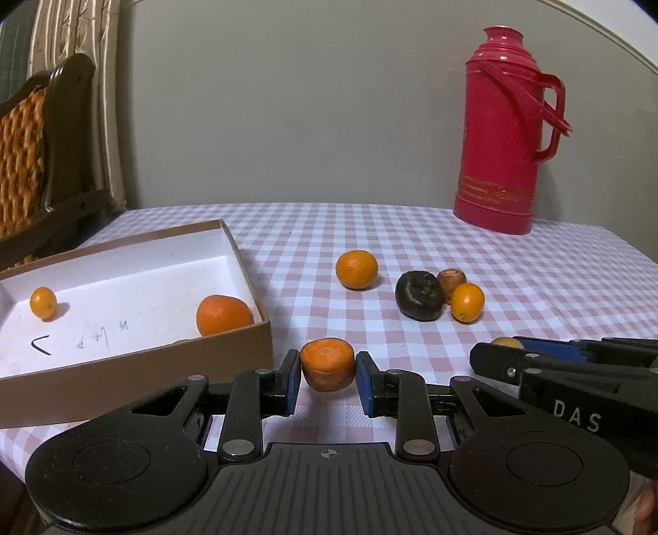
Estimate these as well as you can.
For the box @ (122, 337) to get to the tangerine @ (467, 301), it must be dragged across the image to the right.
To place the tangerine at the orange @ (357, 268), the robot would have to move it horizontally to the left in the image.
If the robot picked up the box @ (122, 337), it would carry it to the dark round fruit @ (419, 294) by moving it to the right in the frame.
